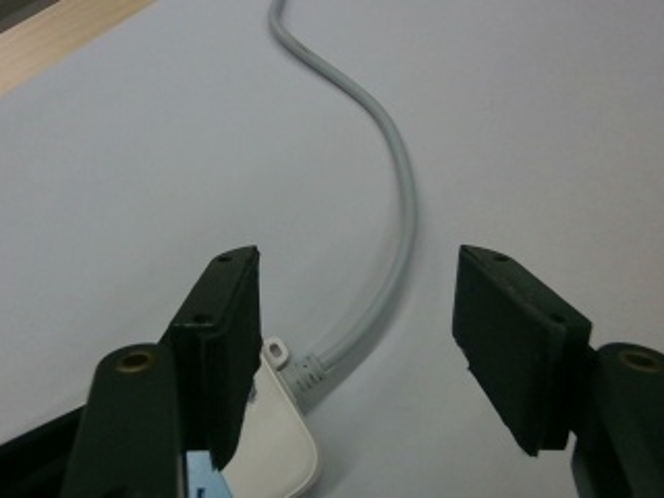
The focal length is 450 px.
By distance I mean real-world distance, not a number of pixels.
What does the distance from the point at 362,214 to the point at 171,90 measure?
15.3 cm

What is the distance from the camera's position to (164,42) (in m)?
0.306

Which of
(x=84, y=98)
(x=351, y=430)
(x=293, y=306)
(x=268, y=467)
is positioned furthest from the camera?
(x=84, y=98)

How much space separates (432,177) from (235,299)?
0.189 metres

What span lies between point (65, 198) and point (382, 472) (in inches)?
8.62

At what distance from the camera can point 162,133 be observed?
0.880 ft

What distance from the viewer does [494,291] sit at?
0.087 meters

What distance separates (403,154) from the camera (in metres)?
0.249

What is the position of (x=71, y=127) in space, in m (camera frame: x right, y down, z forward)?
(-0.161, -0.075, 0.274)

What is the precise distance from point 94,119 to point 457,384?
25.9cm

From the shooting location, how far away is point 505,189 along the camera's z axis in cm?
24.3

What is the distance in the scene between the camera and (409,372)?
7.87 inches

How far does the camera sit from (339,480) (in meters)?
0.181

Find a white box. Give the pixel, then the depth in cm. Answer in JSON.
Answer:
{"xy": [281, 440], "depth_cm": 16.0}

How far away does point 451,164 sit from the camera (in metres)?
0.252

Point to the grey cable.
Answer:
(409, 208)

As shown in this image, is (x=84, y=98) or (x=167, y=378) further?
(x=84, y=98)

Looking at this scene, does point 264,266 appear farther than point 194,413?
Yes

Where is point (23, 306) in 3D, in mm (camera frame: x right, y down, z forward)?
(-155, 29, 221)
